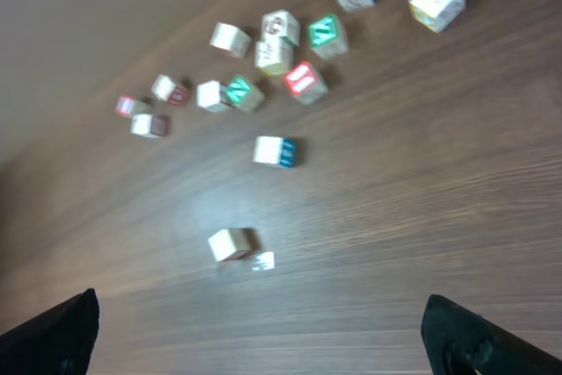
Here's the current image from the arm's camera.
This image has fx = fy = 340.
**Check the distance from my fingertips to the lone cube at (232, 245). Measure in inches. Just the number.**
11.7

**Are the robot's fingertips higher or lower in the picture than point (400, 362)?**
higher

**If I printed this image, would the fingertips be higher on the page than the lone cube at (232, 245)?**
no

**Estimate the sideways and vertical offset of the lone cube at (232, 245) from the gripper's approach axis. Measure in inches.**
left: 1.3, down: 6.0

